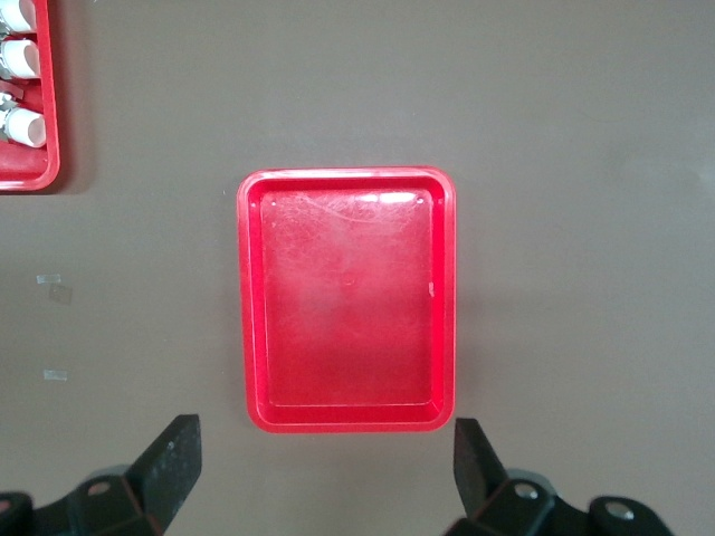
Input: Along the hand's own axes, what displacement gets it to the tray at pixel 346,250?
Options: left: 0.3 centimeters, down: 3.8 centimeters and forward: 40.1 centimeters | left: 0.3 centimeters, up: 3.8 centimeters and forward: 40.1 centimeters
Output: left: 0.3 centimeters, up: 3.8 centimeters and forward: 40.1 centimeters
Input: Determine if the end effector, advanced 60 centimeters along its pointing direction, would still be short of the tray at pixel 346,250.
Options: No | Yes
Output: No
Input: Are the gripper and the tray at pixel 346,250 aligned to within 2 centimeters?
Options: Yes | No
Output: No
